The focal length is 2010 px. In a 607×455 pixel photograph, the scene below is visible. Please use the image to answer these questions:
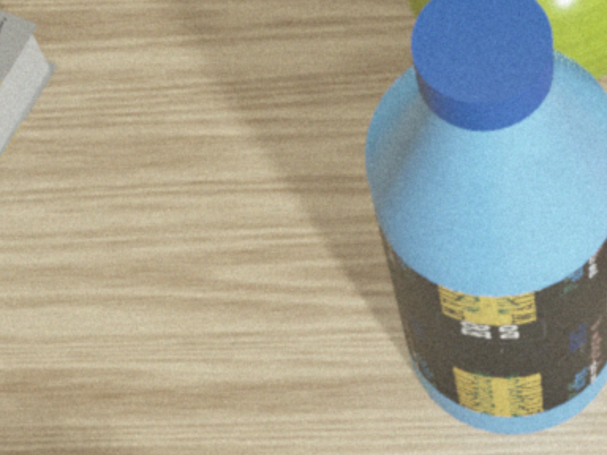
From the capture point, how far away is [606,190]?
458mm

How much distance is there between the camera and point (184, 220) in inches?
23.81

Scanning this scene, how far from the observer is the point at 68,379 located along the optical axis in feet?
1.930

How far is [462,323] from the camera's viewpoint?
0.492 m

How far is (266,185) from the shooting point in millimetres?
606

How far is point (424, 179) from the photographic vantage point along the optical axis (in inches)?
17.70

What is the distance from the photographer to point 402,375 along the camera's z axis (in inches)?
22.64

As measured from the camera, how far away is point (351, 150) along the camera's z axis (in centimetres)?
60.7
